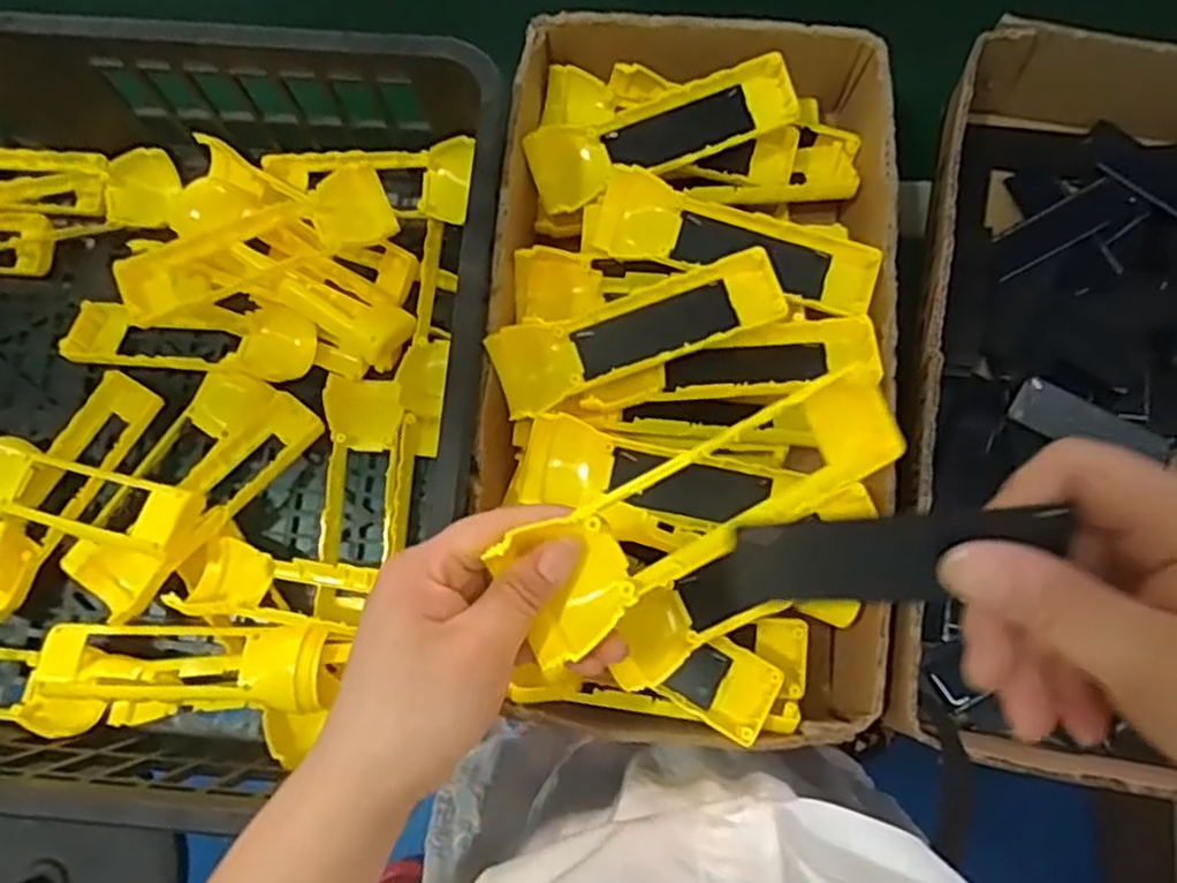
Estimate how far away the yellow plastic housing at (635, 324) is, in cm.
45.3
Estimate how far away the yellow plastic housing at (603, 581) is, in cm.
30.9
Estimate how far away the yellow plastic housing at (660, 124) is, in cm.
50.0
